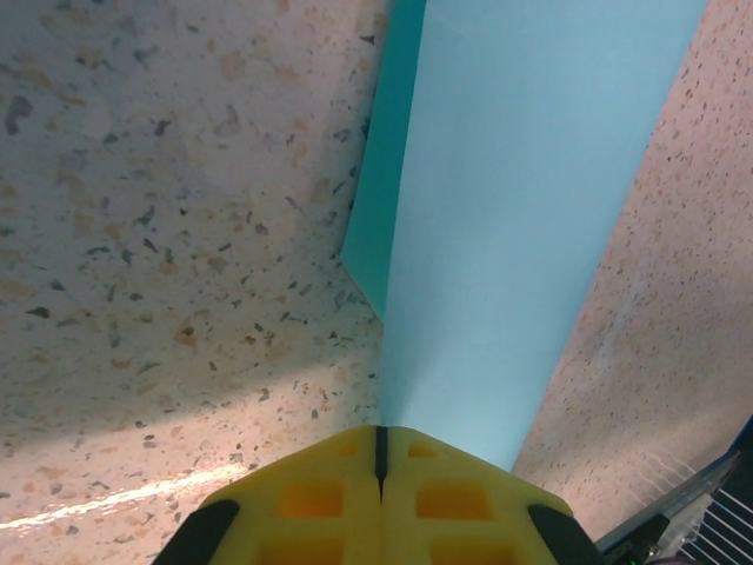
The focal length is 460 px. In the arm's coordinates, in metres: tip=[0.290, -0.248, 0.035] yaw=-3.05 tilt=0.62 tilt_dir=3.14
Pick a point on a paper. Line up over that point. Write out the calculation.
Paper: pixel (518, 236)
Going straight down, the gripper lands at: (323, 380)
Offset right in the picture: about 0.056 m
Offset up in the picture: about 0.027 m
Picture right, in the arm's axes = (cos(yaw), sin(yaw)) = (cos(-3.05), sin(-3.05)) = (-0.996, -0.091)
Picture up, in the arm's axes = (-sin(yaw), cos(yaw)) = (0.091, -0.996)
Move = offset right * picture right + offset up * picture up = 0.056 * (-0.996, -0.091) + 0.027 * (0.091, -0.996) = (-0.053, -0.032) m
Goal = tip + move = (0.290, -0.248) + (-0.053, -0.032) = (0.237, -0.280) m
Distance to move = sqrt((-0.053)^2 + (-0.032)^2) = 0.062 m
Lined up to begin with (within 0.02 m)? 0.062 >= 0.02, so no
